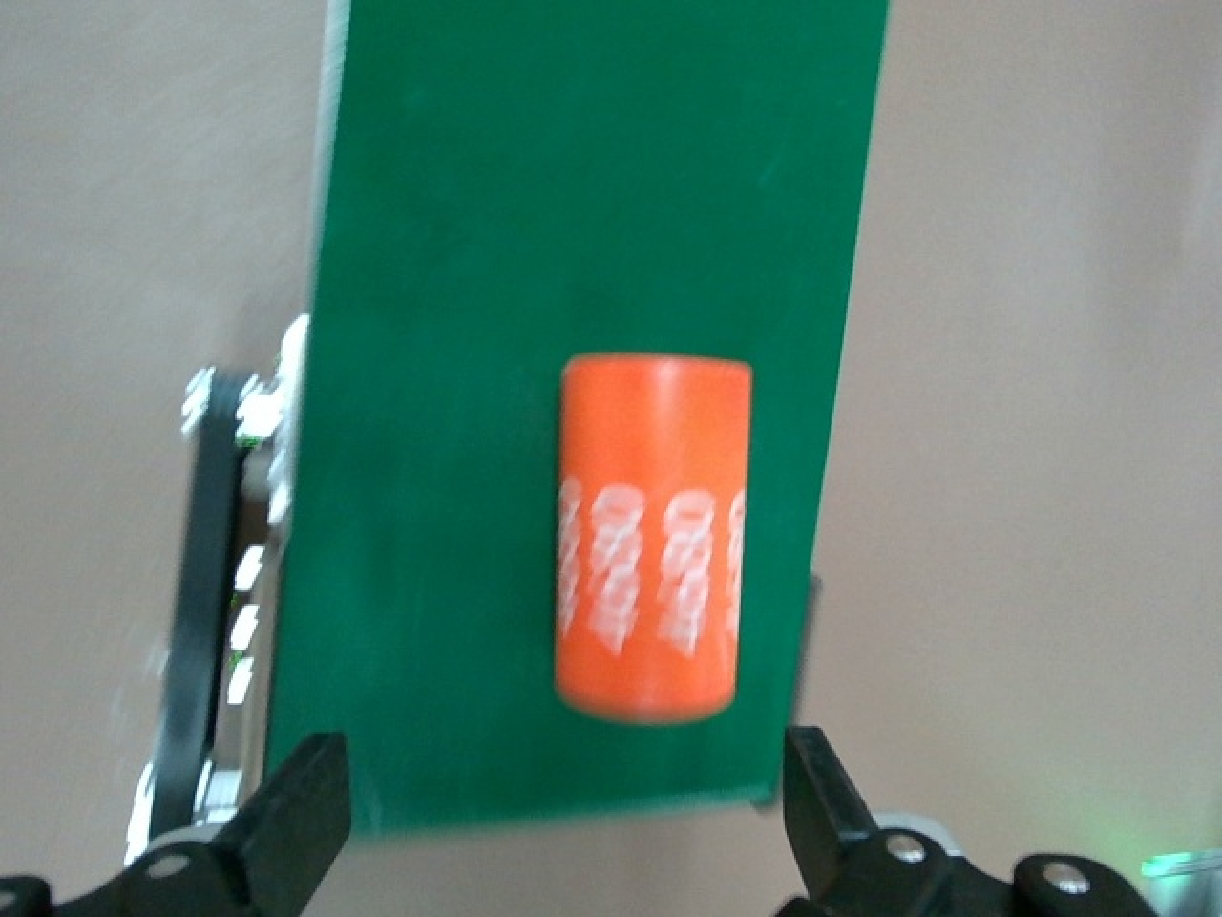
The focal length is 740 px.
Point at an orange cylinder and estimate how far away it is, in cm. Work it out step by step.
Position in the image: (655, 428)
Endpoints: (642, 721), (658, 355)
Span in the image = √((658 - 642)² + (721 - 355)²) = 366 px
Real span ≈ 8.8 cm
Depth = focal length · real span / span in the image = 740 · 8.8 / 366 = 17.8 cm
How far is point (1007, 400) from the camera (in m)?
0.344
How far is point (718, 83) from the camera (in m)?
0.199
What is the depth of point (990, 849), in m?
0.368
